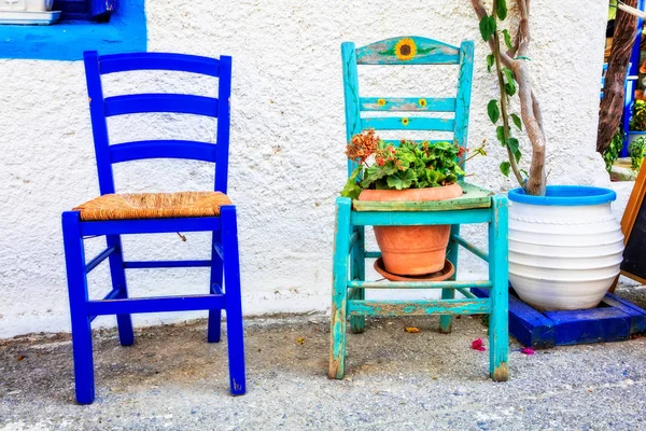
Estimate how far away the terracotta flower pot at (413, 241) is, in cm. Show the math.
Edges: (359, 194), (462, 194)
Real size ~ 33.6 cm
Size in the image = 462 - 359 = 103 px
Focal length ~ 650 px
Depth = focal length * real size / size in the image = 650 * 33.6 / 103 = 212.0 cm
